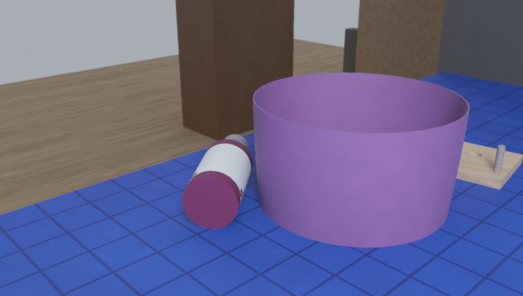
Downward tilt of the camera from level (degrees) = 22
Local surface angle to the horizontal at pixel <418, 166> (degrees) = 88
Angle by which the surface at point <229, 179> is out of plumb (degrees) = 50
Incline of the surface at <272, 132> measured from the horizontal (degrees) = 89
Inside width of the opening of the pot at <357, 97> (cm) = 19.2
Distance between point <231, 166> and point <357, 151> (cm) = 12.9
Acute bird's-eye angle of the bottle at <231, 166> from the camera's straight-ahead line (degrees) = 7
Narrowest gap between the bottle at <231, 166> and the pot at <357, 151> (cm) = 0.7
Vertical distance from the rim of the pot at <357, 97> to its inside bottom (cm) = 10.1
